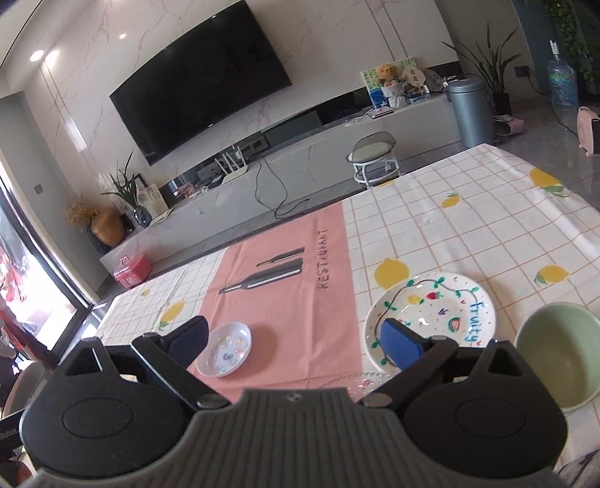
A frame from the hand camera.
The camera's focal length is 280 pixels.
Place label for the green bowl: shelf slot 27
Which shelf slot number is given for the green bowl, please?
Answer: The green bowl should go in shelf slot 27.
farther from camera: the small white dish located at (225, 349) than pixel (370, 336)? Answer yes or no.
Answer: Yes
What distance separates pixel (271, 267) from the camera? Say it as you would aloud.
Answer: Fifty-one centimetres
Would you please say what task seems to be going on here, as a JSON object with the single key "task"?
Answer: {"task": "handling or arranging dishes on a table"}
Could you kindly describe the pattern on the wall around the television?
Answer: The wall is pale with a marble-like pattern of thin grey veins.
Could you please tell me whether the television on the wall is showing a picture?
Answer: No, its screen is dark.
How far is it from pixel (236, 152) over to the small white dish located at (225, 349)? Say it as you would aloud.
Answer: One hundred seventy-one centimetres
